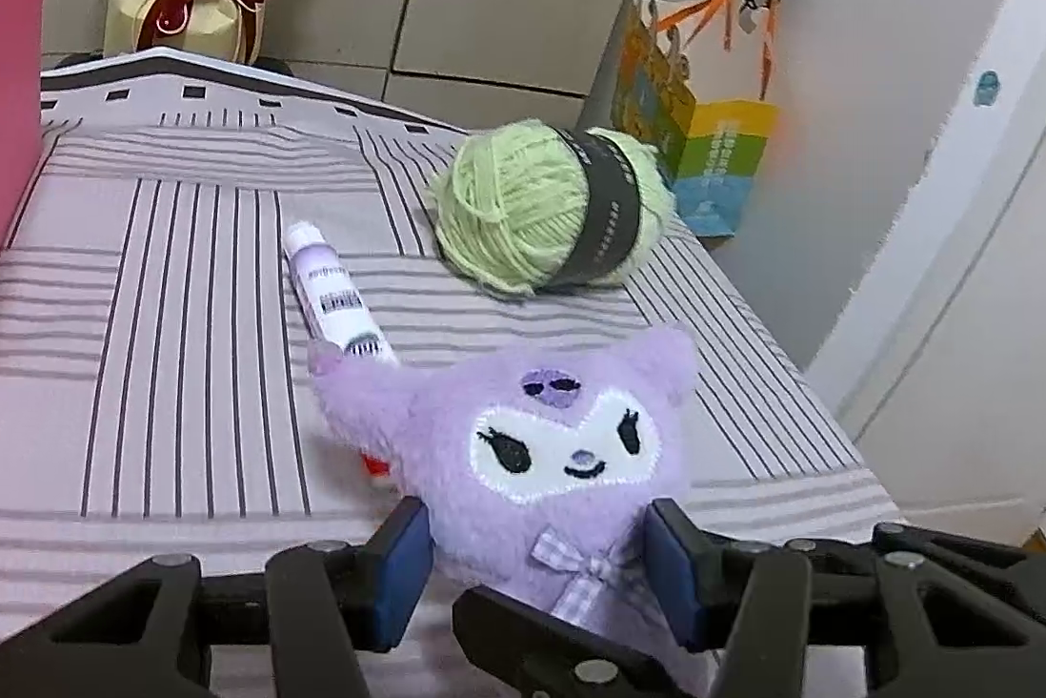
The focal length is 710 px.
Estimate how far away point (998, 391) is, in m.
0.844
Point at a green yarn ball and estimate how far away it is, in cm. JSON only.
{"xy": [513, 197], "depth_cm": 30.1}
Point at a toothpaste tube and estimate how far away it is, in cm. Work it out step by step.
Location: (333, 305)
Endpoints: (304, 315), (354, 286)
Span in the image = sqrt((354 - 304)**2 + (315 - 286)**2) = 58 px
Actual span ~ 2.3 cm
Distance from the camera = focal length * actual span / span in the image = 710 * 2.3 / 58 = 28.2 cm
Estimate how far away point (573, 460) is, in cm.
16.1
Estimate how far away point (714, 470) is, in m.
0.286
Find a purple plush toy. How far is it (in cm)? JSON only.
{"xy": [534, 460], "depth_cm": 16.0}
